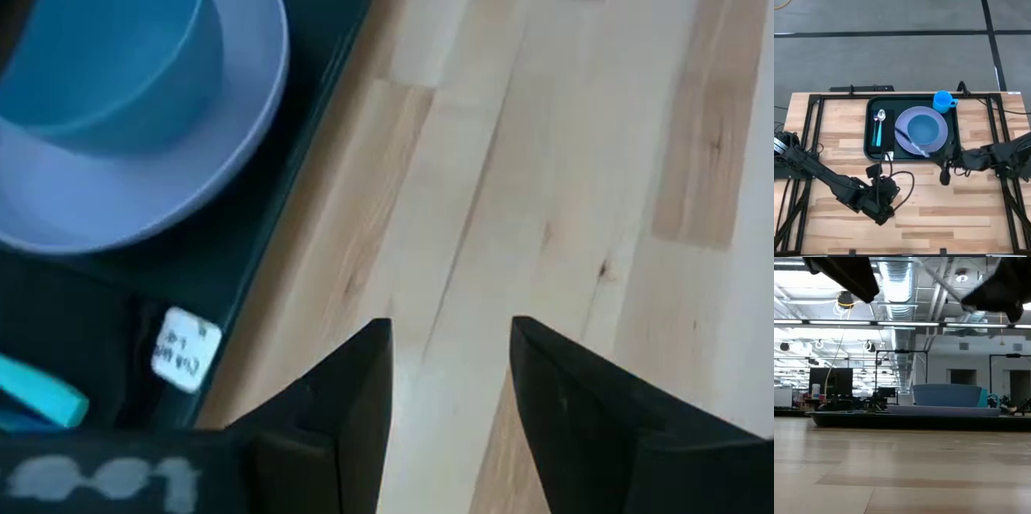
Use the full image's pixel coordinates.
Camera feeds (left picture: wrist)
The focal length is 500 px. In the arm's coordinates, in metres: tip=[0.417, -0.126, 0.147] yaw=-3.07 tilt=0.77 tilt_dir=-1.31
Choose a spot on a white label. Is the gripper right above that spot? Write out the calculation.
White label: pixel (181, 349)
Spot straight below the gripper: (486, 410)
Gap right in the picture ≈ -0.170 m
Gap up in the picture ≈ 0.034 m
Picture right, in the arm's axes = (cos(yaw), sin(yaw)) = (cos(-3.07), sin(-3.07)) = (-0.997, -0.072)
Picture up, in the arm's axes = (-sin(yaw), cos(yaw)) = (0.072, -0.997)
Move = gap right × picture right + gap up × picture up = -0.170 × (-0.997, -0.072) + 0.034 × (0.072, -0.997) = (0.172, -0.022) m
New position = tip + move = (0.417, -0.126) + (0.172, -0.022) = (0.589, -0.148) m
Length of the move = √(0.172² + (-0.022)²) = 0.173 m
Lined up (within 0.02 m)? 0.173 ≥ 0.02, so no
